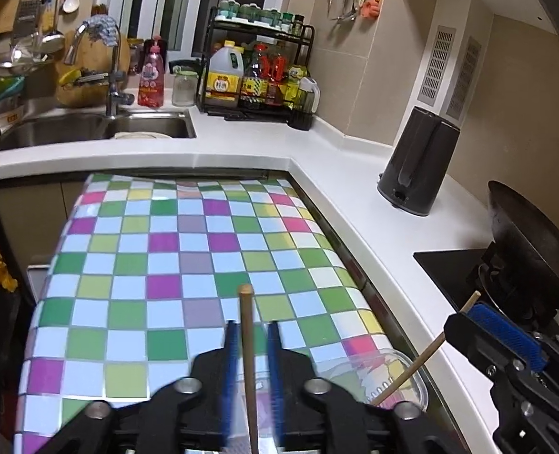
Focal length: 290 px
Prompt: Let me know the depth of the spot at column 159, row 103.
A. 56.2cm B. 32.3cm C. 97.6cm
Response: C

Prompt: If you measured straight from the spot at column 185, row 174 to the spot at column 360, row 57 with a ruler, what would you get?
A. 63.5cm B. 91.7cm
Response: A

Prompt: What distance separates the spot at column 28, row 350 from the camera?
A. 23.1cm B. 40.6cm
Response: A

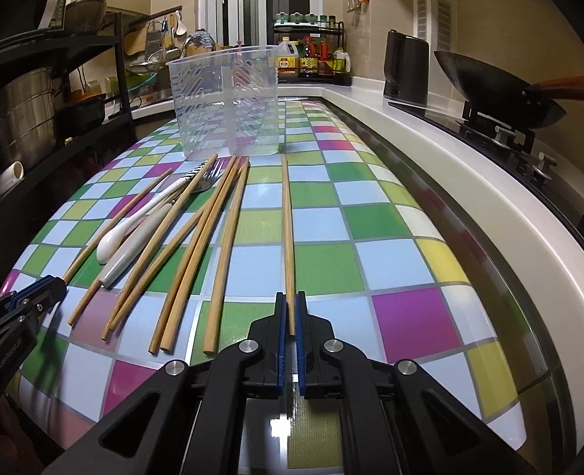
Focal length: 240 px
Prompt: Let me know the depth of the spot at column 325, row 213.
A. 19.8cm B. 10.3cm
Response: A

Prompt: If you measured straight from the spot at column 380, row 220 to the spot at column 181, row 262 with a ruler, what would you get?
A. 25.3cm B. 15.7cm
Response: B

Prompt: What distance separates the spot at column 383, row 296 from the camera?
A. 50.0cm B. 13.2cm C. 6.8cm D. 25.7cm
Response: B

